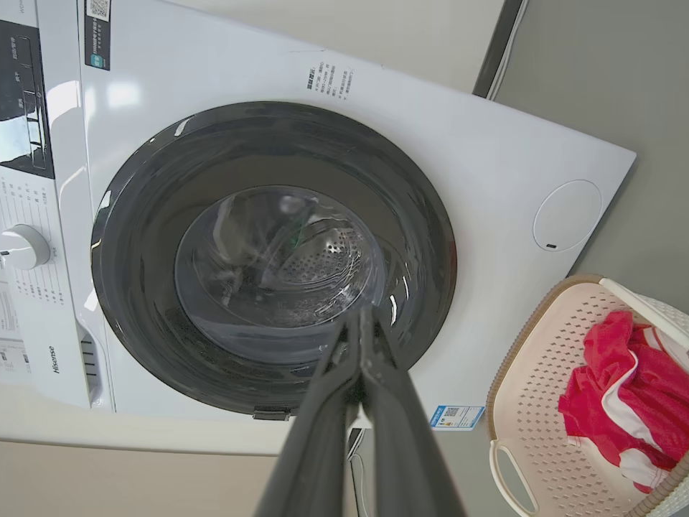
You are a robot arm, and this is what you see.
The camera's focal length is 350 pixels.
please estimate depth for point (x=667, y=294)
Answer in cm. 44.0 cm
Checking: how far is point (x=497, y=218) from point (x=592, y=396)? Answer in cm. 29.4 cm
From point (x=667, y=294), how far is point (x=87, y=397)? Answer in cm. 92.4 cm
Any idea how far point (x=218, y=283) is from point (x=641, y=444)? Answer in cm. 58.8 cm
